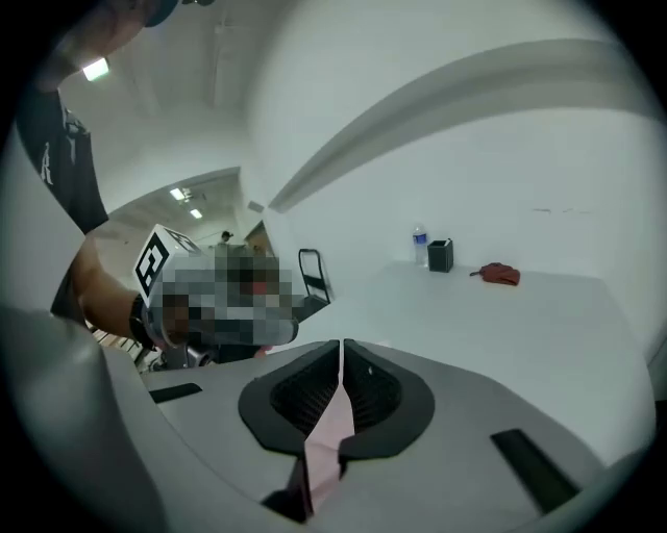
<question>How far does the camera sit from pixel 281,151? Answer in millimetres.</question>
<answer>1063 millimetres from the camera.</answer>
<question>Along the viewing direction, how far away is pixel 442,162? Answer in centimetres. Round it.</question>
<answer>Its depth is about 48 centimetres.</answer>
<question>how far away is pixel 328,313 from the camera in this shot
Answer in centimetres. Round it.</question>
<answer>Its depth is about 56 centimetres.</answer>
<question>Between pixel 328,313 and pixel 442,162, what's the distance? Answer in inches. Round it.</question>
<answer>roughly 28 inches</answer>
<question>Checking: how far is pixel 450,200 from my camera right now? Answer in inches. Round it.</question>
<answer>Maybe 21 inches.</answer>
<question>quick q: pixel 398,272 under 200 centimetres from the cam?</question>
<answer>Yes</answer>
